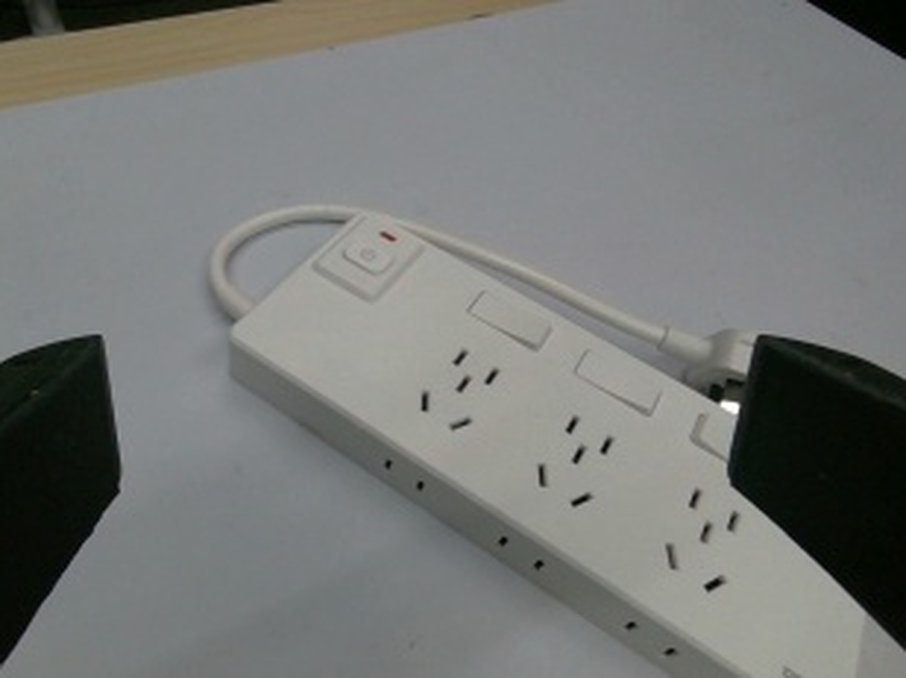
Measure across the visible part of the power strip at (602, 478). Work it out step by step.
True span ≈ 21.3 cm
Opposite edges: (296, 272), (858, 651)
Span in pixels = √((858 - 296)² + (651 - 272)²) = 678 px
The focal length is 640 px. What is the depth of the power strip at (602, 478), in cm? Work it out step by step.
Depth = focal length × true span / span in pixels = 640 × 21.3 / 678 = 20.1 cm
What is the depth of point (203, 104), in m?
0.33
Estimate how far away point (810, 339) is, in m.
0.28
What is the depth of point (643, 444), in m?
0.21
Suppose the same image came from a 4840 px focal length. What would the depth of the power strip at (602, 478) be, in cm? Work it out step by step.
Depth = focal length × true span / span in pixels = 4840 × 21.3 / 678 = 152.1 cm
